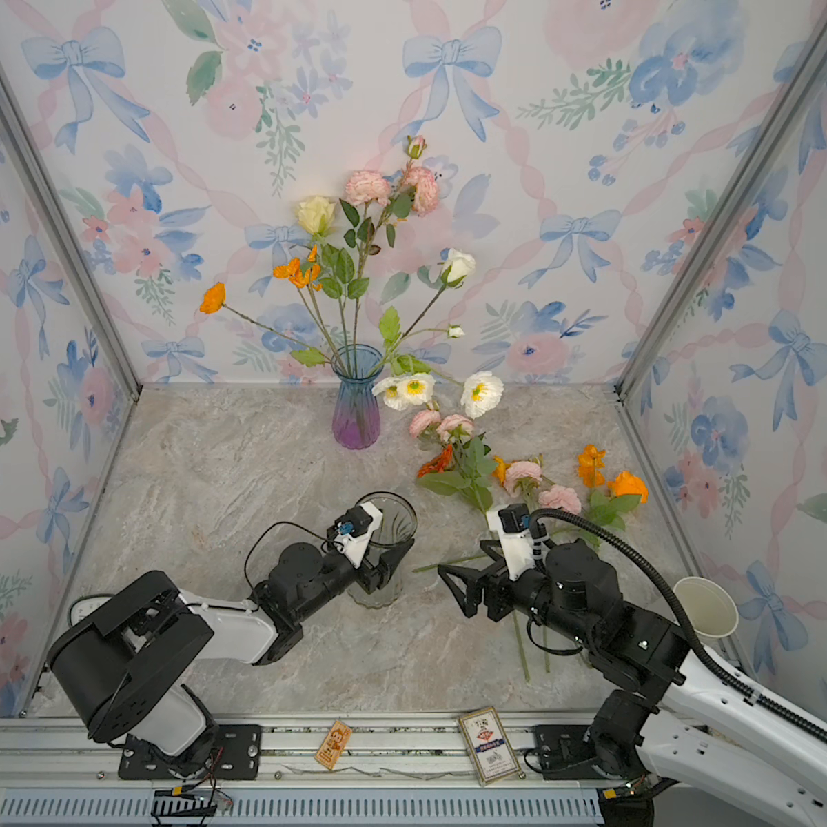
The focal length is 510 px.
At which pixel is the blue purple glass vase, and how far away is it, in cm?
(357, 411), 105.1 cm
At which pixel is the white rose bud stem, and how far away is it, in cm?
(457, 265), 83.6 cm
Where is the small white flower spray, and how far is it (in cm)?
(413, 380), 68.4 cm
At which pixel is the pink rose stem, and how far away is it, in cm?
(370, 200), 85.4 cm
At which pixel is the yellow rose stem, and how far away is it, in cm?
(316, 216), 89.2 cm
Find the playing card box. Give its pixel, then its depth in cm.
(491, 754), 74.0 cm
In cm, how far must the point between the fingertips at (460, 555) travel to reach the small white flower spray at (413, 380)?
27.1
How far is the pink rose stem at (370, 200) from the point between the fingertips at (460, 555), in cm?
58.9
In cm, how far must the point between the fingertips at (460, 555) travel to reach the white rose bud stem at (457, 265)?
46.0
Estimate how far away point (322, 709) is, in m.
0.799
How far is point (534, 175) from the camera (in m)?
0.892
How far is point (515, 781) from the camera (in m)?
0.738
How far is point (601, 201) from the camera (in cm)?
92.9
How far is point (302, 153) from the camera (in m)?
0.871
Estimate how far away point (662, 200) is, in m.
0.922
